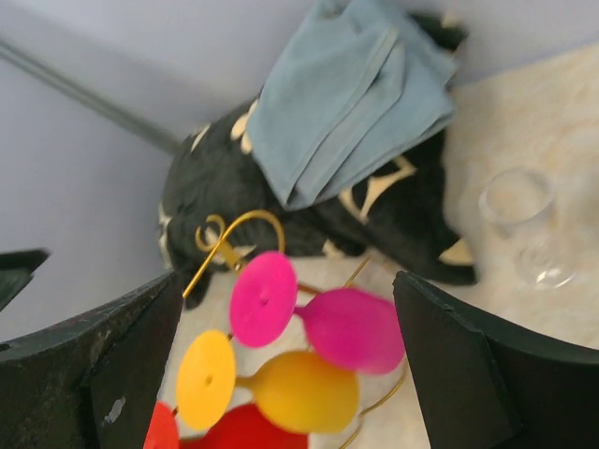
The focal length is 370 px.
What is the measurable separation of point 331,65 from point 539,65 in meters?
0.34

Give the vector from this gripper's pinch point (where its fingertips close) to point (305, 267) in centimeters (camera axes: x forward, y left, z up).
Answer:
(55.9, -1.6, -5.8)

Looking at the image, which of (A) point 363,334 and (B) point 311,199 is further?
(B) point 311,199

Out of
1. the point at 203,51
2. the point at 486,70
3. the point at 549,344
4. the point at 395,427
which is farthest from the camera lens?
the point at 203,51

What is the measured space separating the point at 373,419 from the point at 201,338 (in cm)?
34.3

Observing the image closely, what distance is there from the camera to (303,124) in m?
0.52

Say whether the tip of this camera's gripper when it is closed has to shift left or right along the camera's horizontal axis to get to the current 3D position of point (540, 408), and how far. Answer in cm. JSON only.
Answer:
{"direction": "right", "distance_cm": 4.5}

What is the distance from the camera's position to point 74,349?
0.246 ft

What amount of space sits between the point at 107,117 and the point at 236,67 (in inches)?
14.49

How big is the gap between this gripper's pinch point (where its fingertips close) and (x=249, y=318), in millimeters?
152

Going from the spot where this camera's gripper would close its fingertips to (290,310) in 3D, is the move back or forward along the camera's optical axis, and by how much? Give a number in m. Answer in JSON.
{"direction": "forward", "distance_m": 0.111}

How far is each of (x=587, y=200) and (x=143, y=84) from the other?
823 mm

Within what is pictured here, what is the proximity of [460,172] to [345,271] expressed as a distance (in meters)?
0.25

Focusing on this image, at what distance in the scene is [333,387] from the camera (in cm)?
35.5

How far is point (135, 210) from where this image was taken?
0.89 meters

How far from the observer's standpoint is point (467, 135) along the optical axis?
59.7cm

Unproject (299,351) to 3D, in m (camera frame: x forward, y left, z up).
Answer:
(0.374, 0.000, -0.126)

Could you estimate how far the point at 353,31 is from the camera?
48.9cm

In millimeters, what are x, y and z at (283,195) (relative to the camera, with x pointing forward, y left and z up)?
(538, 24, 46)

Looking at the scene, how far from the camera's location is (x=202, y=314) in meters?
0.85

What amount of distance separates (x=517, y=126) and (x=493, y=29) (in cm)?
14.9

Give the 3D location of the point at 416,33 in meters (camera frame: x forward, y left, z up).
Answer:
(0.495, -0.160, 0.265)

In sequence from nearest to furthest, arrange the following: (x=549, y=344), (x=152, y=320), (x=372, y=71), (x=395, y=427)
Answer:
(x=549, y=344)
(x=152, y=320)
(x=372, y=71)
(x=395, y=427)

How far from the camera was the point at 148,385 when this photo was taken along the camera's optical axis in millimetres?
113

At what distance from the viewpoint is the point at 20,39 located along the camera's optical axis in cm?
71.0

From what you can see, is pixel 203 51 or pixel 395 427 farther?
pixel 203 51

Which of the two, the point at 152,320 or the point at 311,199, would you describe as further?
the point at 311,199
